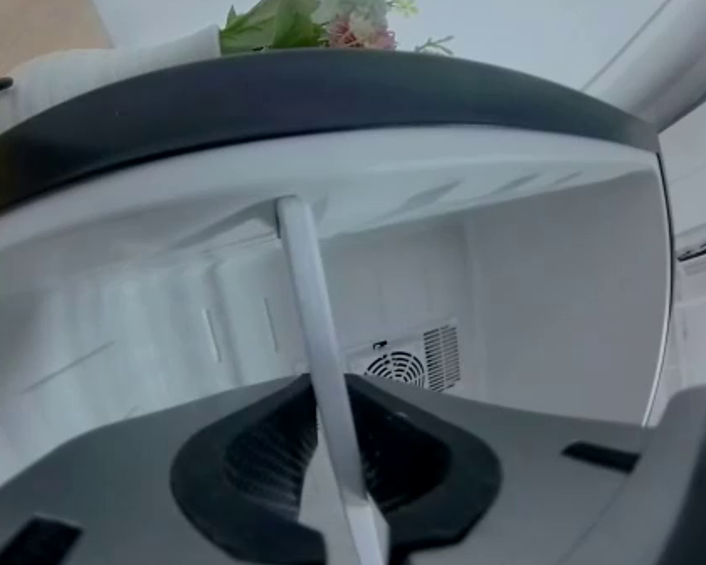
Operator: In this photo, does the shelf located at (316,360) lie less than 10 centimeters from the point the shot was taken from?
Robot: yes
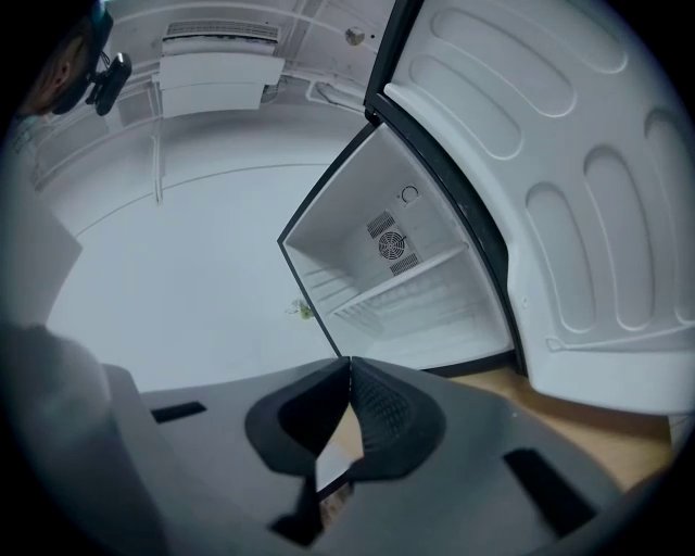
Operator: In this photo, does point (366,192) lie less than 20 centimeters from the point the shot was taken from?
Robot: no
